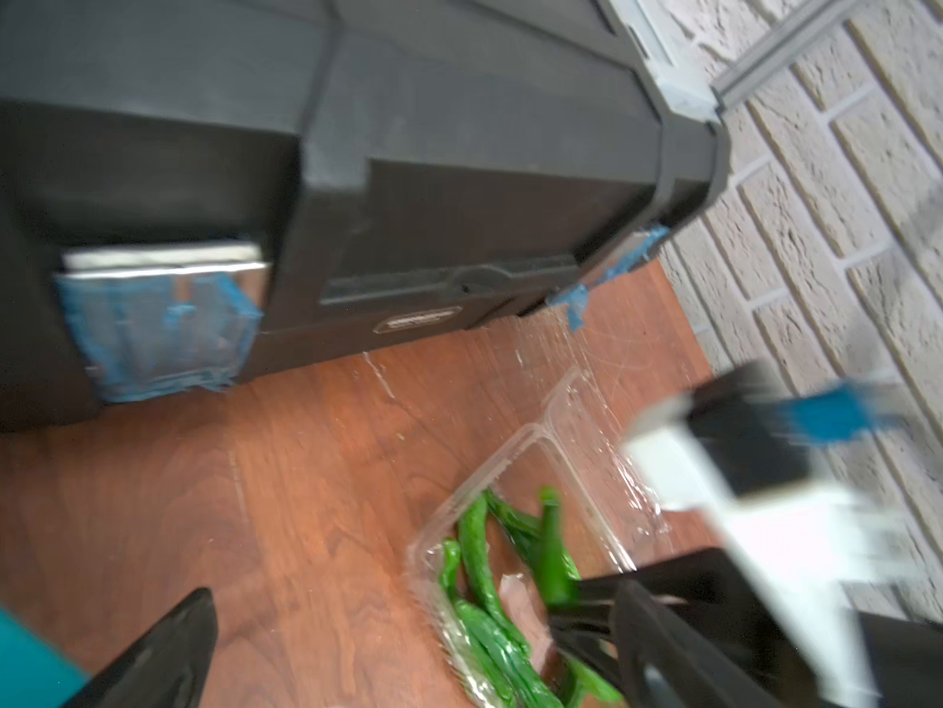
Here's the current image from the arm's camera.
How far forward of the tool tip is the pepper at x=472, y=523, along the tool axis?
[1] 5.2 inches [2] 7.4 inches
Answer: 1
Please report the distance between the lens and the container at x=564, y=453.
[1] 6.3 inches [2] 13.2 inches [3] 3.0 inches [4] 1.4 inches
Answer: 2
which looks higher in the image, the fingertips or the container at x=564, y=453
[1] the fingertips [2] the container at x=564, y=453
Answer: 2
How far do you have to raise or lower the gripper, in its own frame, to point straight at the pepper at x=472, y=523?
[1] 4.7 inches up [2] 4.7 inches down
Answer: 2
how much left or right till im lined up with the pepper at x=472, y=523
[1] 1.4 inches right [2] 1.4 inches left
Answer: 1
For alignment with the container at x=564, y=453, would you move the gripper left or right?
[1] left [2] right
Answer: 2
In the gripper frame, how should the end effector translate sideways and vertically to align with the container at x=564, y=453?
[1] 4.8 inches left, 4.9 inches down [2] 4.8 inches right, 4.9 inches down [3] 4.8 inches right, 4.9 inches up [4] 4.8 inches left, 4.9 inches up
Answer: 2
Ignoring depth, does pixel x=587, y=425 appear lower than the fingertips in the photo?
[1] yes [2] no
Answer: 2
